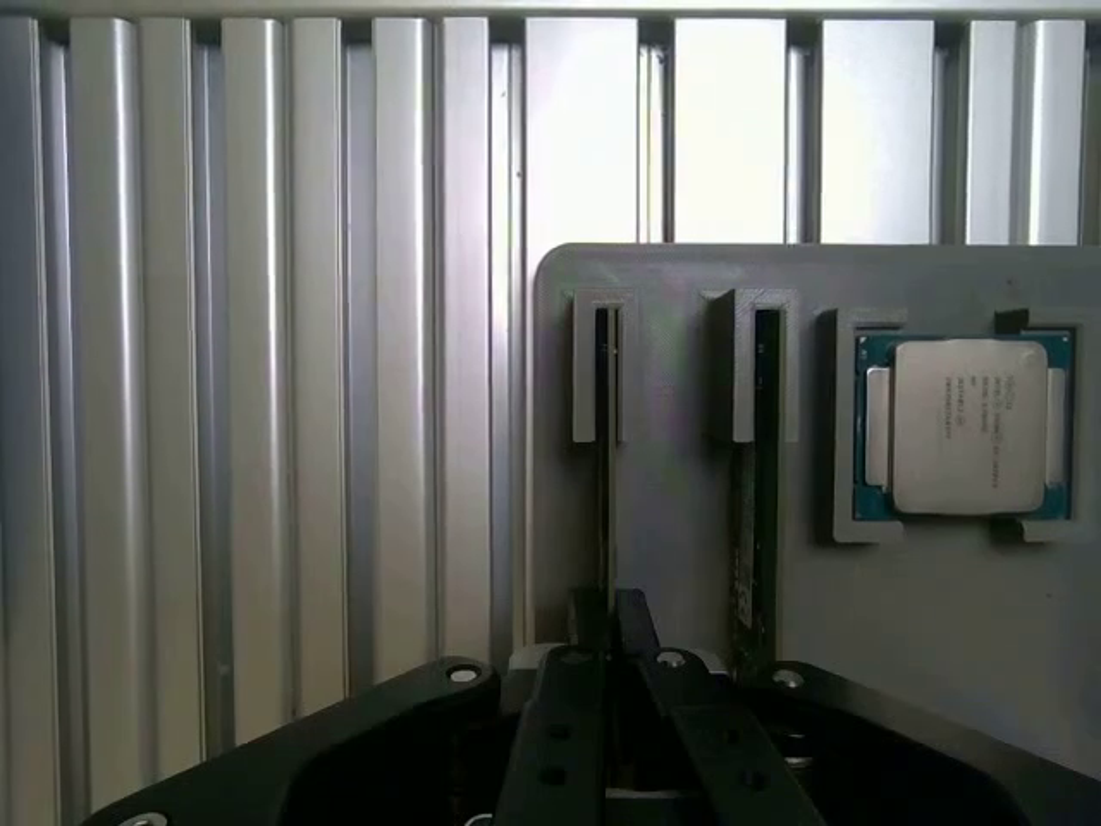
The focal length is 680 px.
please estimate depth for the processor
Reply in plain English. The processor sits about 0.161 m away.
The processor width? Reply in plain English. My estimate is 0.053 m.
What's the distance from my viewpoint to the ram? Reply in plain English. Its depth is about 0.156 m.
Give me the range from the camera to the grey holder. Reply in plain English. It's roughly 0.175 m from the lens.
